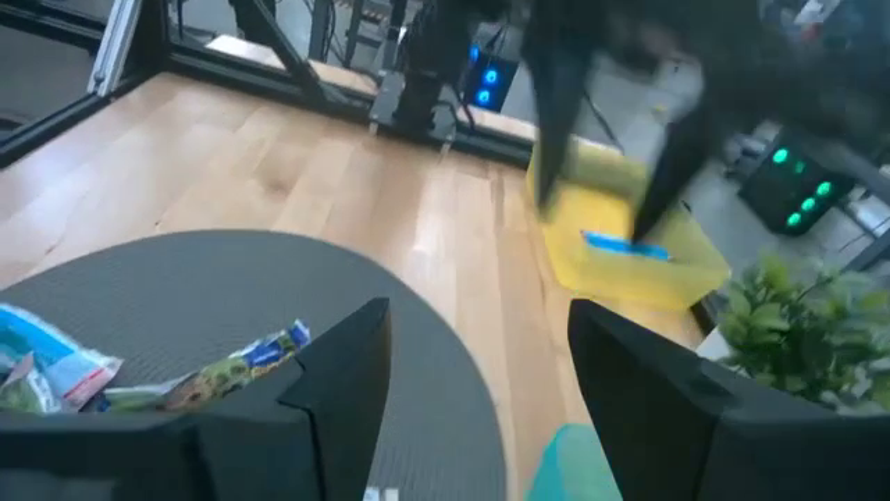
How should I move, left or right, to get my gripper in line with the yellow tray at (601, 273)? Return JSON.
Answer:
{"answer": "right"}
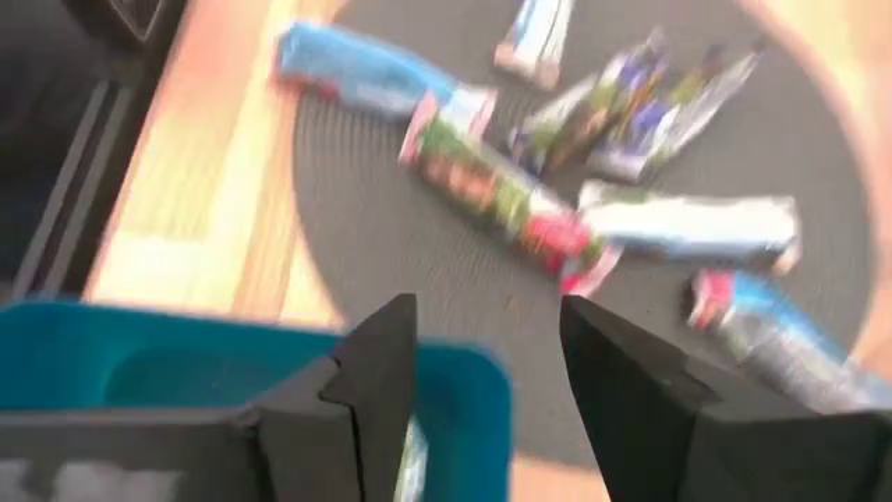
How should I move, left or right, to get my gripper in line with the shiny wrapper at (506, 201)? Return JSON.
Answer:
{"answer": "right"}
